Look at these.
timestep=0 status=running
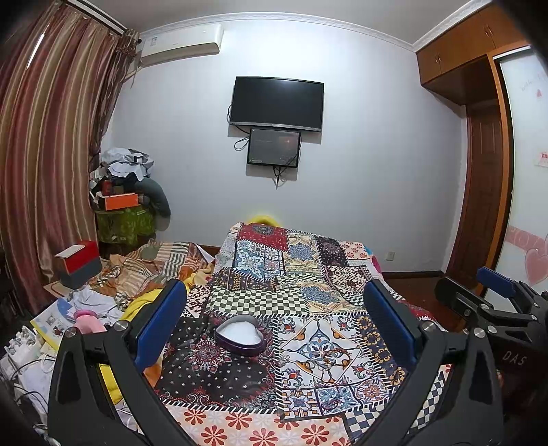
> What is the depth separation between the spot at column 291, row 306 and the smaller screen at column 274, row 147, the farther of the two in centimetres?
Close to 105 centimetres.
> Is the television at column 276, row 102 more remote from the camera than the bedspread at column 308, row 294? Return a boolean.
True
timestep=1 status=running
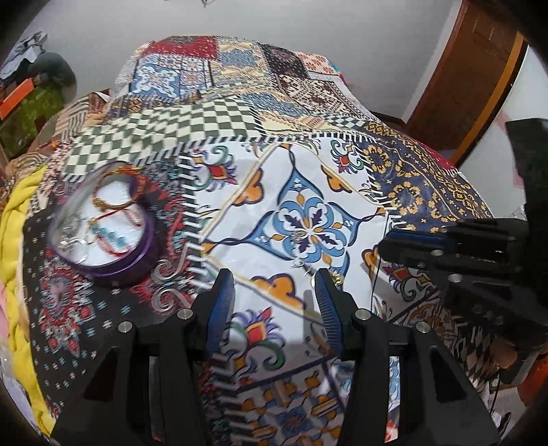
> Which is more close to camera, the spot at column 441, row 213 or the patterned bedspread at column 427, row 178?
The spot at column 441, row 213 is in front.
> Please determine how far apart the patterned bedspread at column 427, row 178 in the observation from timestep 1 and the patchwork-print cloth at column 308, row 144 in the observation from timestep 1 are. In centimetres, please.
Best guess: 15 centimetres.
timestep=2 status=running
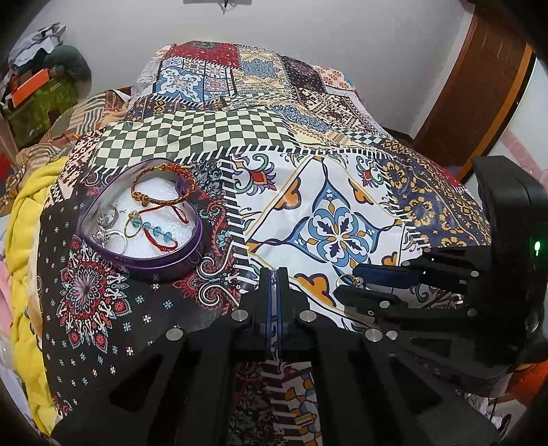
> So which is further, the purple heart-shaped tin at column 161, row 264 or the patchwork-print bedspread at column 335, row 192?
The patchwork-print bedspread, it's more distant.
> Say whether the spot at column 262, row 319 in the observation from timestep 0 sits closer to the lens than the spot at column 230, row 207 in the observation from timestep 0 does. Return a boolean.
True
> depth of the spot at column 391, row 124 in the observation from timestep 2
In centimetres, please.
The depth is 176 centimetres.
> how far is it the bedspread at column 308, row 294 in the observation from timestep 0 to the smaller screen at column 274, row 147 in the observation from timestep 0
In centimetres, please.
Around 125 centimetres.
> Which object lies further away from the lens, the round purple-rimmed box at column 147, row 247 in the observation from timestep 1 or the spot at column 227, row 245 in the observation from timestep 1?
The spot at column 227, row 245 in the observation from timestep 1, I'd say.
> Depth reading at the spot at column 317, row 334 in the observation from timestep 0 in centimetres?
42 centimetres.
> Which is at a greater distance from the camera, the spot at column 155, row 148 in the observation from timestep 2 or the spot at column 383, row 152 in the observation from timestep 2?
It's the spot at column 383, row 152 in the observation from timestep 2.
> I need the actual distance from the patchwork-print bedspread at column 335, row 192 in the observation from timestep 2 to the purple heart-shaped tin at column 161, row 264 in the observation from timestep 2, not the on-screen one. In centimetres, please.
Around 18 centimetres, point to point.
